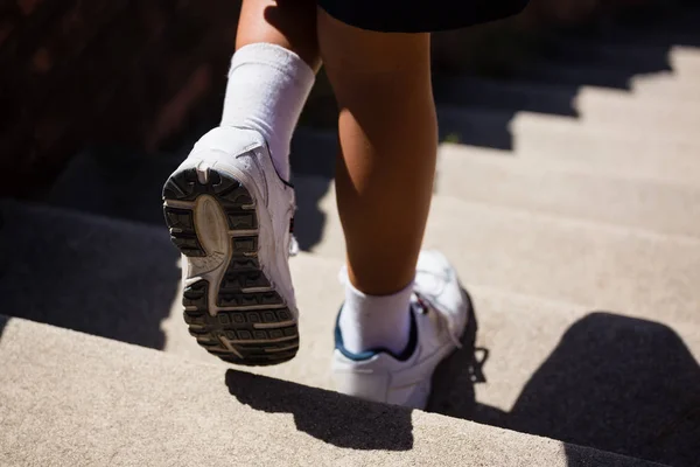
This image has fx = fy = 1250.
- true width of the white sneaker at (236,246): 10 cm
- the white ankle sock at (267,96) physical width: 8 cm
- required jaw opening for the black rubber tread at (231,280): 7 cm
